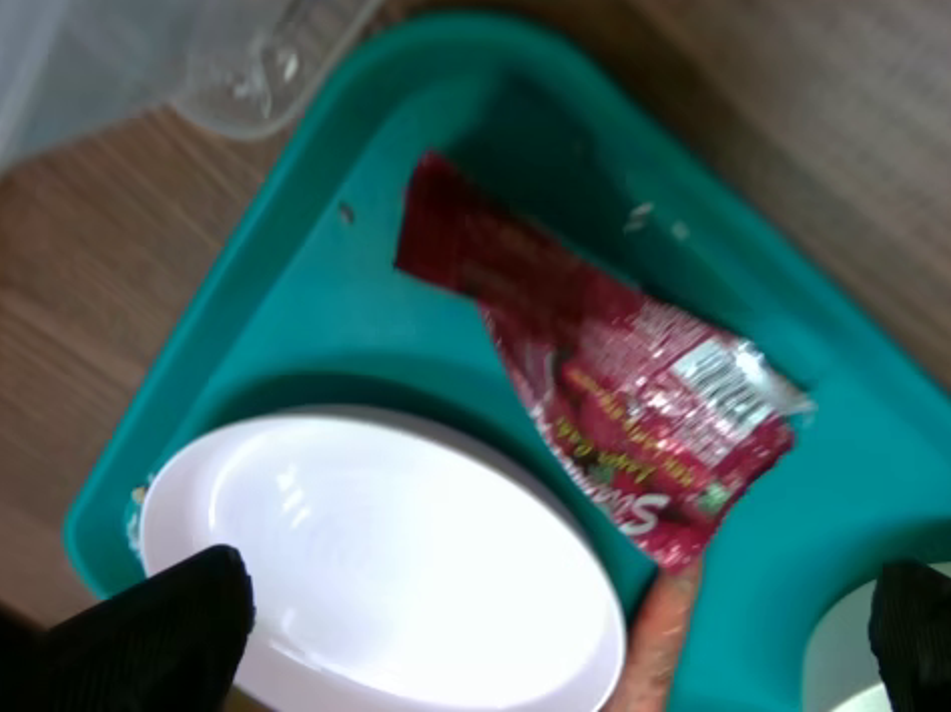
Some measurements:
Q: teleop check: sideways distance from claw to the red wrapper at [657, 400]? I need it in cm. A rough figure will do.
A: 3 cm right
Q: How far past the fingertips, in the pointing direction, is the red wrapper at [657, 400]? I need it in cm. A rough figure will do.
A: 9 cm
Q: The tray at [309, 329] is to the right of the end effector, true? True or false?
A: false
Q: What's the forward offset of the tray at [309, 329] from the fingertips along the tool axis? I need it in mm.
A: 122 mm
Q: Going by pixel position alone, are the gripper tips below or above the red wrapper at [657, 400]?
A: below
